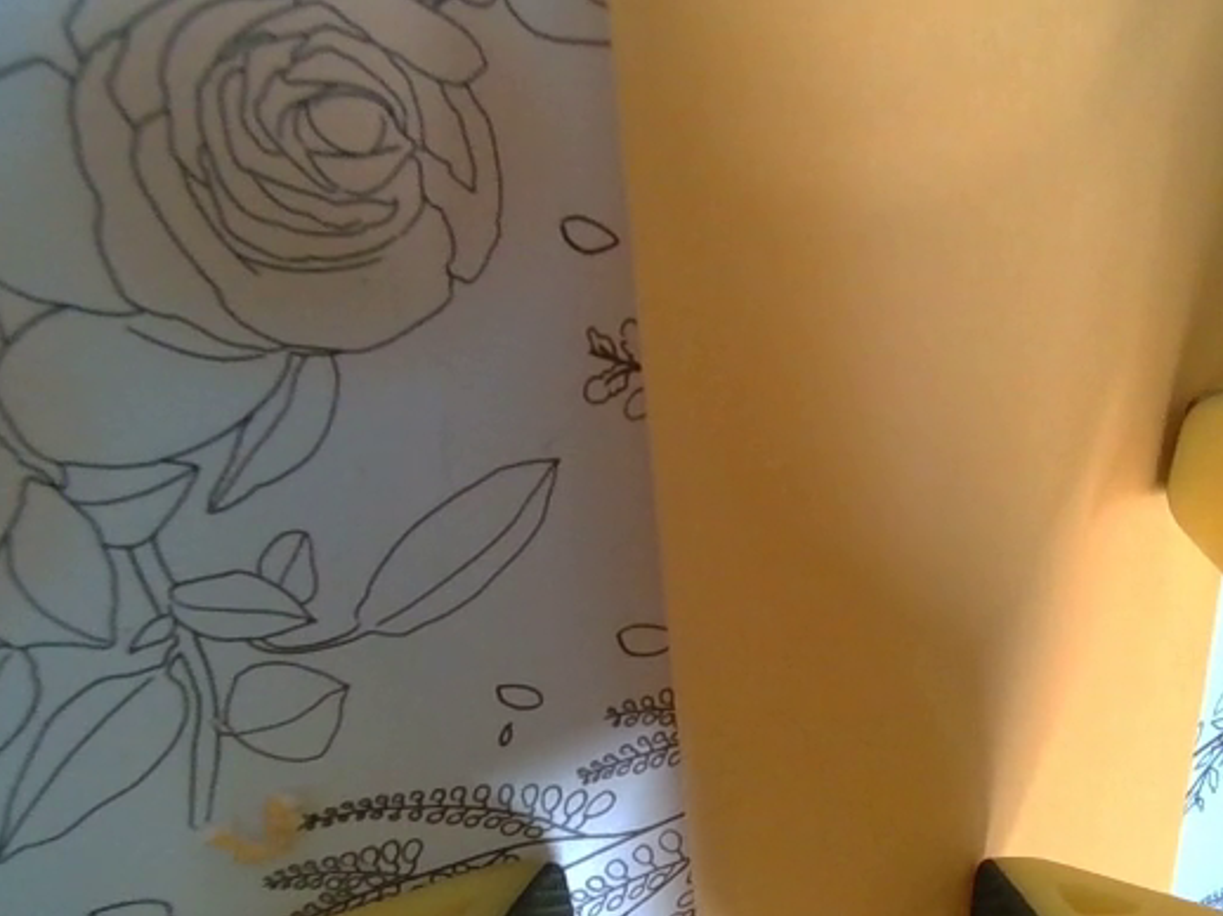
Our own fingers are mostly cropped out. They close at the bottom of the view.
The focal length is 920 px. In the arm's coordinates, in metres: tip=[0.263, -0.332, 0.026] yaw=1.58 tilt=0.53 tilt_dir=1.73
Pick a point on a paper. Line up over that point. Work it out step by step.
Paper: pixel (322, 551)
Spot straight below the gripper: (734, 858)
Error right in the picture ≈ -0.035 m
Error up in the picture ≈ 0.041 m
Picture right, in the arm's axes = (cos(yaw), sin(yaw)) = (cos(1.58), sin(1.58)) = (-0.009, 1.000)
Picture up, in the arm's axes = (-sin(yaw), cos(yaw)) = (-1.000, -0.009)
Move = error right × picture right + error up × picture up = -0.035 × (-0.009, 1.000) + 0.041 × (-1.000, -0.009) = (-0.041, -0.035) m
Goal = tip + move = (0.263, -0.332) + (-0.041, -0.035) = (0.222, -0.367) m
Distance to move = √((-0.041)² + (-0.035)²) = 0.054 m
Lined up before the move (within 0.02 m)? 0.054 ≥ 0.02, so no
